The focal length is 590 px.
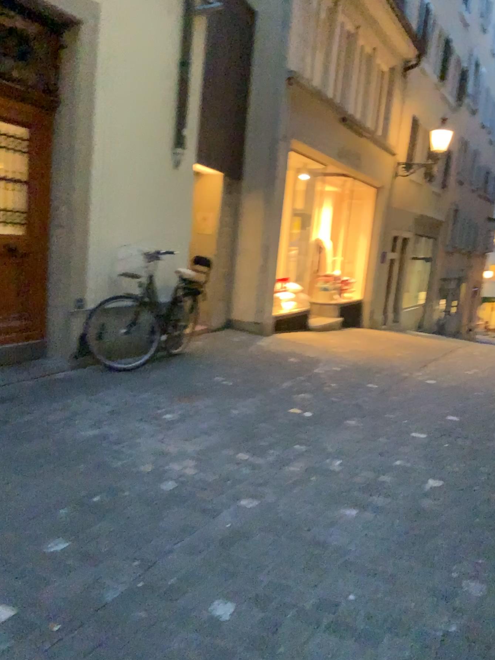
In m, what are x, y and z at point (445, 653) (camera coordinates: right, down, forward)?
(0.65, 1.06, 1.95)

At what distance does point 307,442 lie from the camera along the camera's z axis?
3980mm

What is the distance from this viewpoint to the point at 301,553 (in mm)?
2509

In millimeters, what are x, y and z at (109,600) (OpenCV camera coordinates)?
(-489, 963, 2106)

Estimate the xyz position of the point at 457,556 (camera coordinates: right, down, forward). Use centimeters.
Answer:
(92, 99, 258)

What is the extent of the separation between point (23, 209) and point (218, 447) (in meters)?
2.69

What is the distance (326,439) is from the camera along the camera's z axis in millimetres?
4071

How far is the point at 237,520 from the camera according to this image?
9.08ft

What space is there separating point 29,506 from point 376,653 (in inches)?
63.9

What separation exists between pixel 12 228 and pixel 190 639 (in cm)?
380

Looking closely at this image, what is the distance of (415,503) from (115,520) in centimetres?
154

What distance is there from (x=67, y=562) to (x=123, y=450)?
1182 mm

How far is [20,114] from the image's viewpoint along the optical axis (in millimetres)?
4760

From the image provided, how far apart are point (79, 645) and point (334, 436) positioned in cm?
256

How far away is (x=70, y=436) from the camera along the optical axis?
358cm

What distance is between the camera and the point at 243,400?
485cm

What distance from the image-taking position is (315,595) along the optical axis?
222 centimetres

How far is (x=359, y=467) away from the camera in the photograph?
3.58 m
